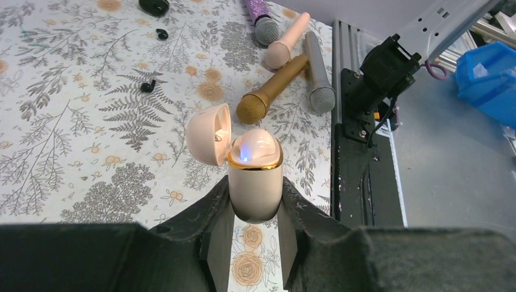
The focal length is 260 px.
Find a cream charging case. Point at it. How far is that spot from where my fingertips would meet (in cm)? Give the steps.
Where the fingertips would meet: at (255, 181), depth ≈ 14.9 cm
Cream charging case: at (253, 154), depth ≈ 10.0 cm
Forward = object depth - fingertip depth = 10.0 - 14.9 = -4.9 cm
Right of the fingertips ≈ 0.0 cm
Down from the fingertips ≈ -1.6 cm
Straight-line distance = √(forward² + right² + down²) = √((-4.9)² + 0.0² + (-1.6)²) = 5.2 cm
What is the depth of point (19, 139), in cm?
32.3
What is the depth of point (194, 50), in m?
0.50
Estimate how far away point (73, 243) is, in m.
0.03
